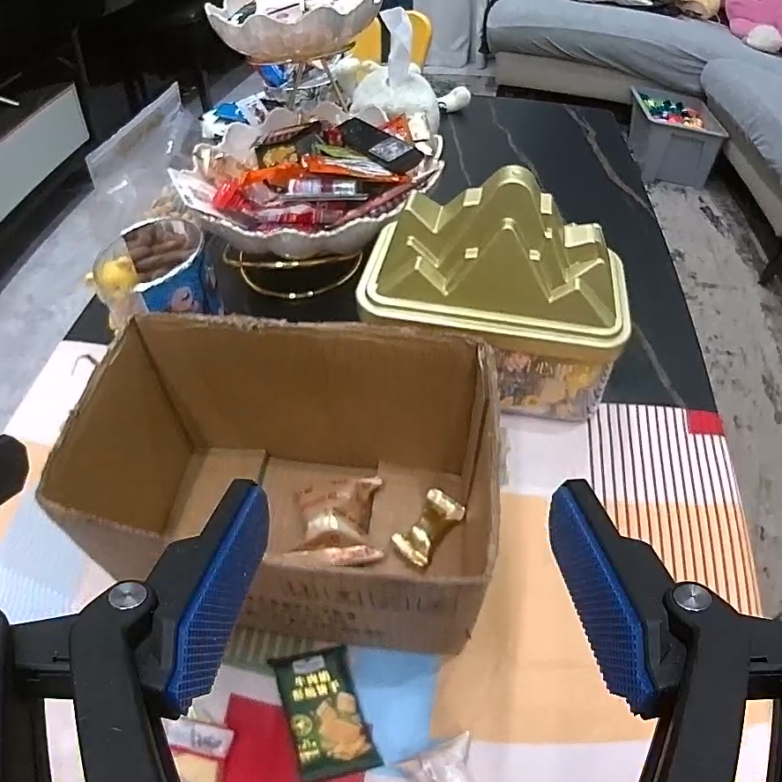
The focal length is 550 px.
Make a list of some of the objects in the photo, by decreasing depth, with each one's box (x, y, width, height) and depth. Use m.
- gray storage bin: [629, 86, 98, 101], 1.453 m
- blue snack canister: [122, 216, 100, 98], 0.389 m
- brown cardboard box: [39, 314, 461, 339], 0.386 m
- gold lidded container: [357, 165, 274, 256], 0.372 m
- gold wrapped candy: [391, 488, 74, 82], 0.371 m

